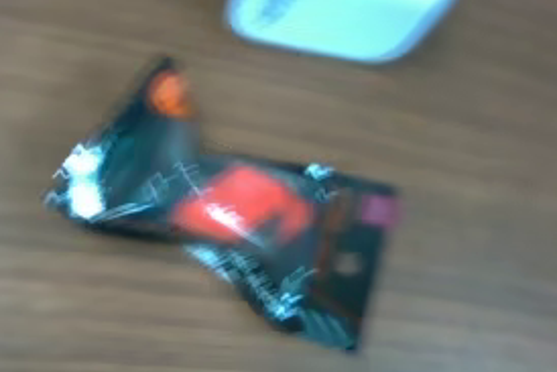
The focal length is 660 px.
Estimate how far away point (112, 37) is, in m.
0.294
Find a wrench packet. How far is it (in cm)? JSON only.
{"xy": [283, 224], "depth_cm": 28.0}
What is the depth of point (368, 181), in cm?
30.2
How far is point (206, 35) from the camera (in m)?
0.308
